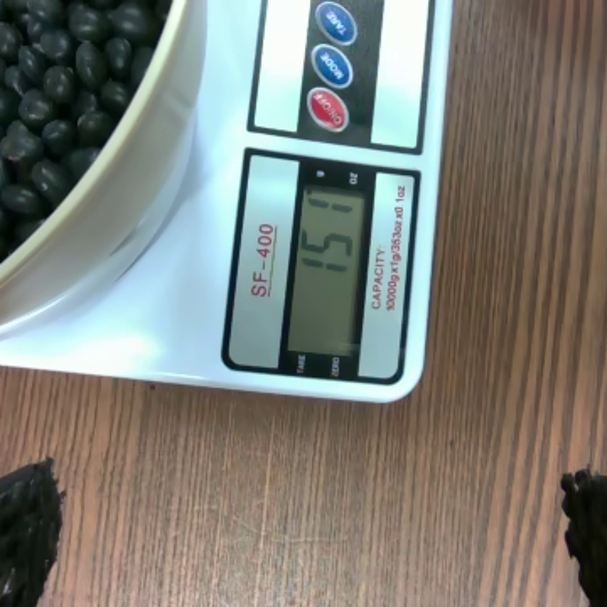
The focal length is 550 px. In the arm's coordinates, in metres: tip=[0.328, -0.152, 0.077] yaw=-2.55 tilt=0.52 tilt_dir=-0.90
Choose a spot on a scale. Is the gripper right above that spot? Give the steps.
Scale: at (270, 297)
Where the gripper would land: (336, 423)
Error right in the picture ≈ -0.020 m
Error up in the picture ≈ 0.041 m
Picture right, in the arm's axes = (cos(yaw), sin(yaw)) = (cos(-2.55), sin(-2.55)) = (-0.830, -0.558)
Picture up, in the arm's axes = (-sin(yaw), cos(yaw)) = (0.558, -0.830)
Move = error right × picture right + error up × picture up = -0.020 × (-0.830, -0.558) + 0.041 × (0.558, -0.830) = (0.039, -0.023) m
Goal = tip + move = (0.328, -0.152) + (0.039, -0.023) = (0.367, -0.175) m
Length of the move = √(0.039² + (-0.023)²) = 0.045 m
Lined up (within 0.02 m)? 0.045 ≥ 0.02, so no
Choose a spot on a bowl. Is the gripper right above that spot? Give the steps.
Bowl: at (102, 226)
Where the gripper would land: (336, 423)
Error right in the picture ≈ -0.041 m
Error up in the picture ≈ 0.048 m
Picture right, in the arm's axes = (cos(yaw), sin(yaw)) = (cos(-2.55), sin(-2.55)) = (-0.830, -0.558)
Picture up, in the arm's axes = (-sin(yaw), cos(yaw)) = (0.558, -0.830)
Move = error right × picture right + error up × picture up = -0.041 × (-0.830, -0.558) + 0.048 × (0.558, -0.830) = (0.061, -0.017) m
Goal = tip + move = (0.328, -0.152) + (0.061, -0.017) = (0.389, -0.169) m
Length of the move = √(0.061² + (-0.017)²) = 0.063 m
Lined up (within 0.02 m)? 0.063 ≥ 0.02, so no
